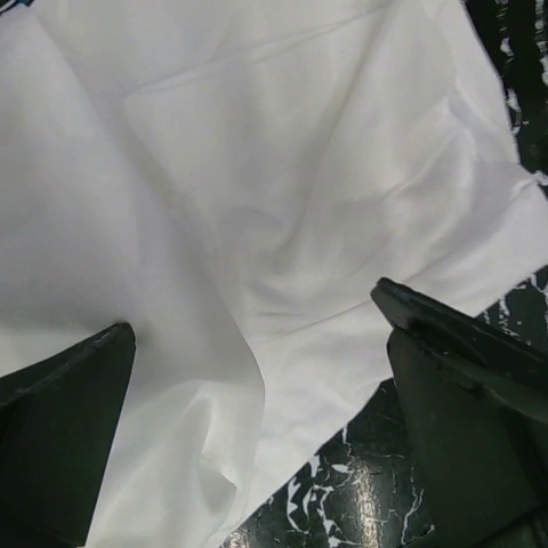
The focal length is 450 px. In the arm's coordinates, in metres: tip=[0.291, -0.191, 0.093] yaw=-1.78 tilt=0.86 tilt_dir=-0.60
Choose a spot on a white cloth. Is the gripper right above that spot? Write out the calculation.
White cloth: pixel (206, 174)
Spot straight below the gripper: (197, 302)
Offset right in the image ≈ 0.004 m
Offset up in the image ≈ 0.063 m
Image right, in the arm's axes = (cos(yaw), sin(yaw)) = (cos(-1.78), sin(-1.78)) = (-0.208, -0.978)
Image up, in the arm's axes = (-sin(yaw), cos(yaw)) = (0.978, -0.208)
Move = offset right × image right + offset up × image up = 0.004 × (-0.208, -0.978) + 0.063 × (0.978, -0.208) = (0.061, -0.017) m
New position = tip + move = (0.291, -0.191) + (0.061, -0.017) = (0.352, -0.208) m
Length of the move = √(0.061² + (-0.017)²) = 0.063 m
Lined up (within 0.02 m)? 0.063 ≥ 0.02, so no
